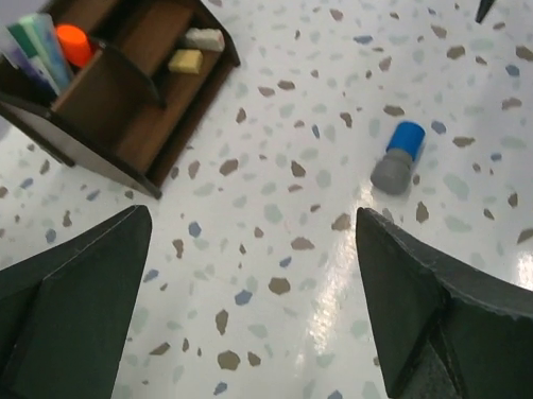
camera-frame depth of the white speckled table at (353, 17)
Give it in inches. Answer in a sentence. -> Relative to the camera, the white speckled table at (353, 17) sits at a depth of 19 inches.
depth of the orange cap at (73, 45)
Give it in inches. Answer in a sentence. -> Relative to the camera, the orange cap at (73, 45) sits at a depth of 13 inches.
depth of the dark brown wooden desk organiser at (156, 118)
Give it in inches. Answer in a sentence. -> Relative to the camera, the dark brown wooden desk organiser at (156, 118) sits at a depth of 16 inches.
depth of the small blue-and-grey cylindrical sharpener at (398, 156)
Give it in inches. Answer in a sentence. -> Relative to the camera, the small blue-and-grey cylindrical sharpener at (398, 156) sits at a depth of 14 inches.
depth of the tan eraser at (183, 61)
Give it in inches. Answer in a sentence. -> Relative to the camera, the tan eraser at (183, 61) sits at a depth of 17 inches.
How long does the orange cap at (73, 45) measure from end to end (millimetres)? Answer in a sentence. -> The maximum extent of the orange cap at (73, 45) is roughly 36 millimetres.
